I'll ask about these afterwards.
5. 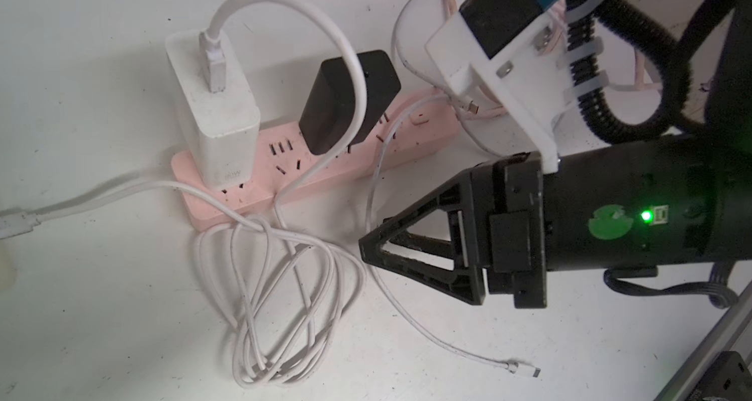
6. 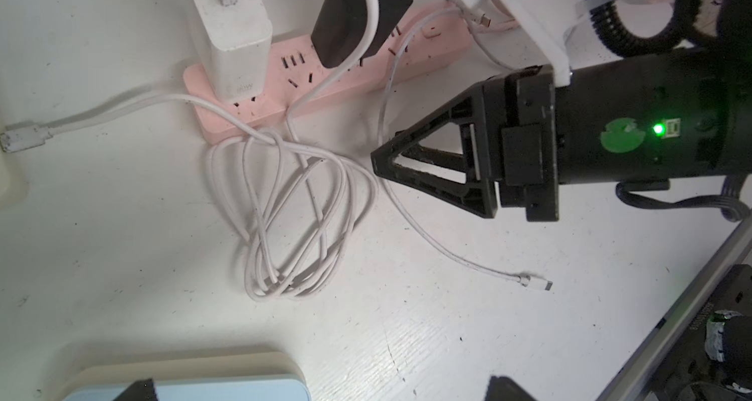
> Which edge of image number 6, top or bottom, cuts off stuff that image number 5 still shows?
top
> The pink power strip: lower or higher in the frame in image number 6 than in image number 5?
higher
